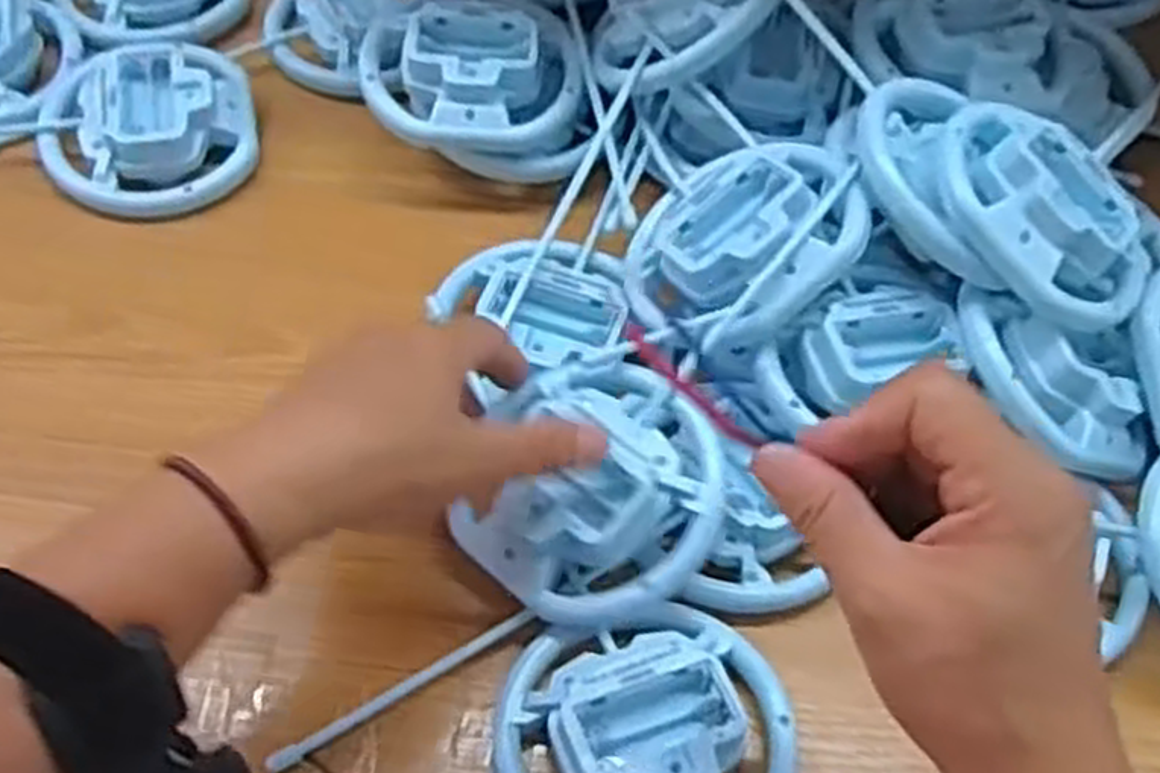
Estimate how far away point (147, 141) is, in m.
0.551
